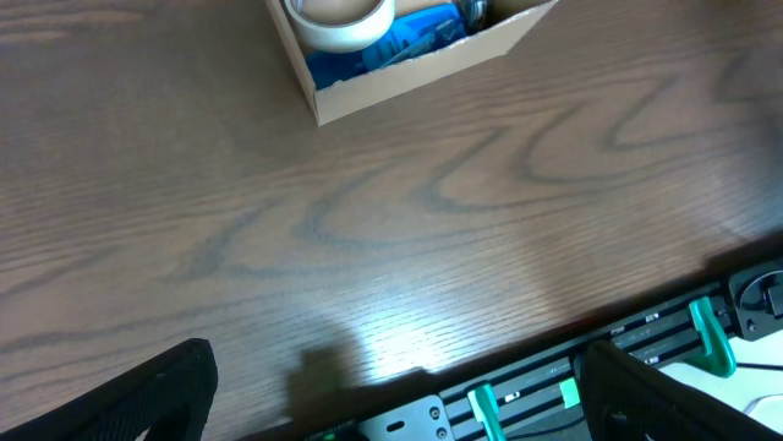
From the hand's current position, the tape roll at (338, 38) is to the left.
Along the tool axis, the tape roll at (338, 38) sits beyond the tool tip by 27.4 cm.
